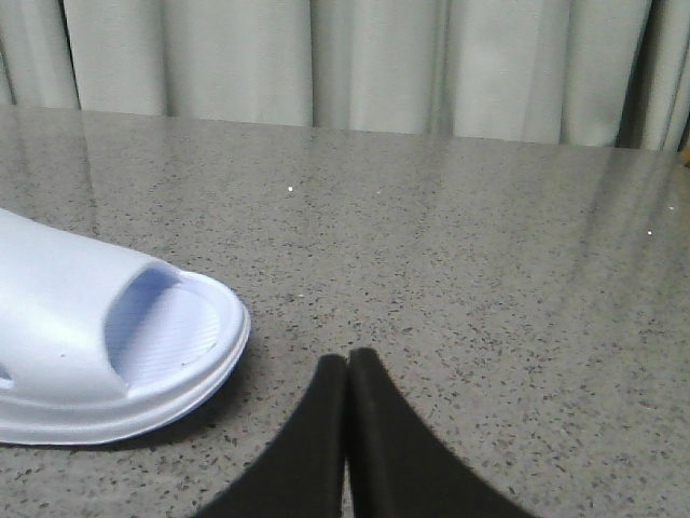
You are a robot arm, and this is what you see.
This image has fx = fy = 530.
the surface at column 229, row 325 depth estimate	21.5 cm
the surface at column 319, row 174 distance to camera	47.1 cm
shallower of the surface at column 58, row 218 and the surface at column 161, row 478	the surface at column 161, row 478
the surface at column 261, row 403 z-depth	21.6 cm
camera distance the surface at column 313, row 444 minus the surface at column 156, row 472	-10.6 cm
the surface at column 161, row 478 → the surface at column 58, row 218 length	23.6 cm
